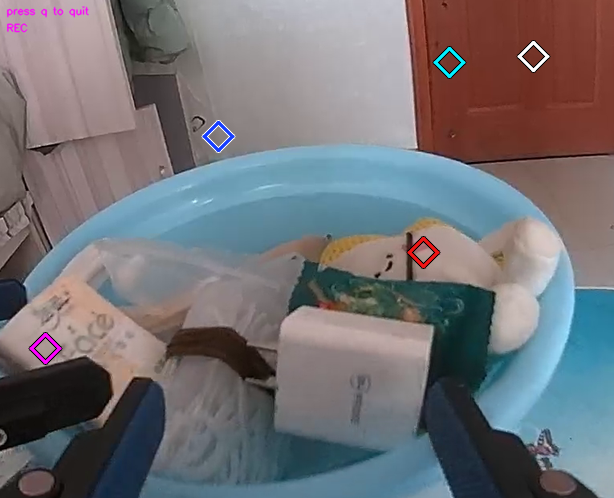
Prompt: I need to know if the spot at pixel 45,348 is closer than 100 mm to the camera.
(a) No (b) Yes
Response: a

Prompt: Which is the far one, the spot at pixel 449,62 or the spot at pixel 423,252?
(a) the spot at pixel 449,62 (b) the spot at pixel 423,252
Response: a

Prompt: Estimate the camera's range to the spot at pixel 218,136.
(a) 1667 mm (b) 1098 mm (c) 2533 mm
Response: a

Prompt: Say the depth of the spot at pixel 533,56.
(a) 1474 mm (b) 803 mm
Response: a

